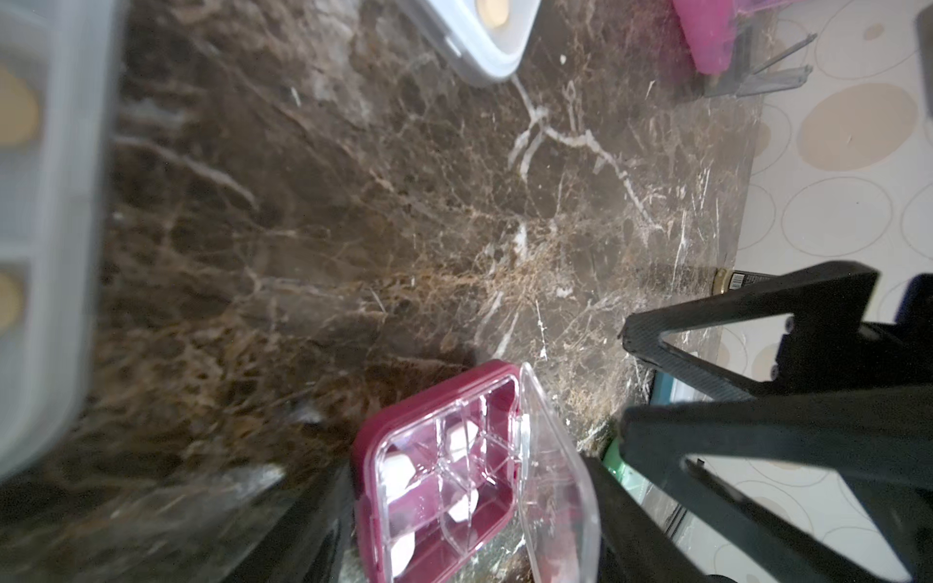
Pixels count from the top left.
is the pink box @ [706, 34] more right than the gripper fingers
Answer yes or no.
yes

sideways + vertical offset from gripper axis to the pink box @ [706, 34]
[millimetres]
Aligning the claw with the pink box @ [706, 34] in the tool frame takes 168 millimetres to the right and 134 millimetres up.

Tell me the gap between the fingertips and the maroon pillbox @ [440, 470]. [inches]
From the fingertips, the distance to the maroon pillbox @ [440, 470] comes to 1 inch.

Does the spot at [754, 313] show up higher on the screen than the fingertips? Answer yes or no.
Yes.

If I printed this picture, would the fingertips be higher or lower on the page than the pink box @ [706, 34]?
In the picture, the fingertips appear lower than the pink box @ [706, 34].

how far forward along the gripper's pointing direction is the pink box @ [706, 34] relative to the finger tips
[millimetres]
Along where the gripper points, the separation between its tips and the pink box @ [706, 34] is 212 millimetres.

